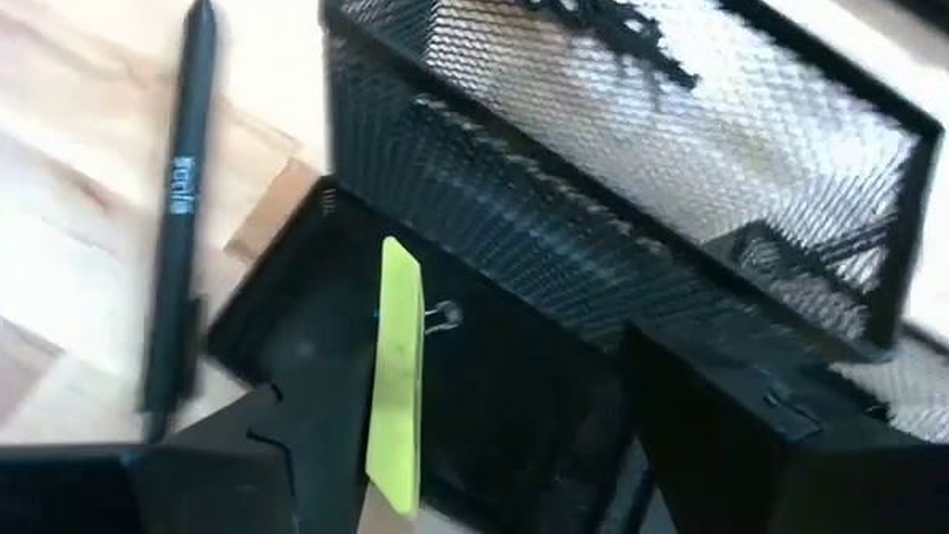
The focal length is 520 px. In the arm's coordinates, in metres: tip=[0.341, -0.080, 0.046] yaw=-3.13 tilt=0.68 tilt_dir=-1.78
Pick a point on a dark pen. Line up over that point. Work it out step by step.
Dark pen: pixel (179, 213)
Where the gripper would land: (459, 362)
Error right in the picture ~ -0.087 m
Error up in the picture ~ 0.041 m
Picture right, in the arm's axes = (cos(yaw), sin(yaw)) = (cos(-3.13), sin(-3.13)) = (-1.000, -0.012)
Picture up, in the arm's axes = (-sin(yaw), cos(yaw)) = (0.012, -1.000)
Move = error right * picture right + error up * picture up = -0.087 * (-1.000, -0.012) + 0.041 * (0.012, -1.000) = (0.087, -0.040) m
New position = tip + move = (0.341, -0.080) + (0.087, -0.040) = (0.428, -0.120) m
Length of the move = sqrt(0.087**2 + (-0.040)**2) = 0.096 m
Already lined up (within 0.02 m)? 0.096 >= 0.02, so no
